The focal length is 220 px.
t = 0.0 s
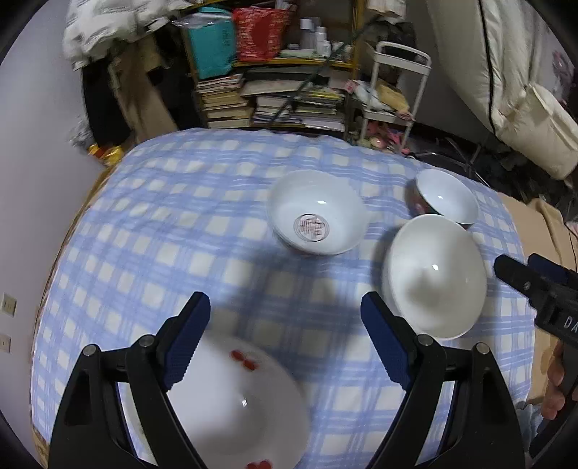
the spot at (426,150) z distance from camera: 0.907 m.
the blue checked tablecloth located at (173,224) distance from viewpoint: 0.283 m.
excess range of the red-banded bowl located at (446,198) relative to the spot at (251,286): 0.048 m.
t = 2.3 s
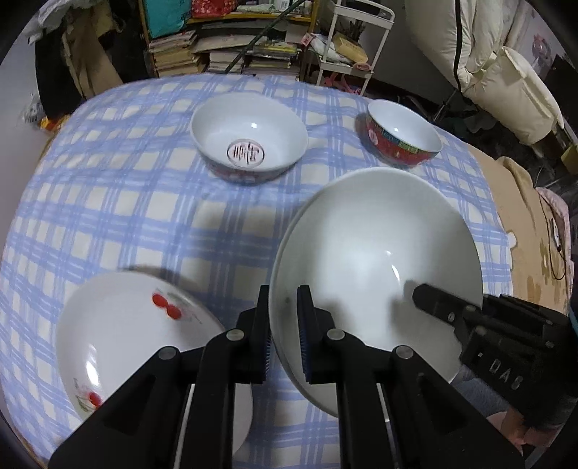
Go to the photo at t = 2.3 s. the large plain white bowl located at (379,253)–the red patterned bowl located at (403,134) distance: 0.224 m.
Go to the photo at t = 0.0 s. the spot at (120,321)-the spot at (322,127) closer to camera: The spot at (120,321).
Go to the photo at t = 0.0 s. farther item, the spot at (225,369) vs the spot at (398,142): The spot at (398,142).
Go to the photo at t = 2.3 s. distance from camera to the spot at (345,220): 0.139 m.
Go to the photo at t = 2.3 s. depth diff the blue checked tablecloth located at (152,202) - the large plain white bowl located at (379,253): 0.038 m.
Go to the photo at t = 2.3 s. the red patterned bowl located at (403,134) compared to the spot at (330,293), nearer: The spot at (330,293).
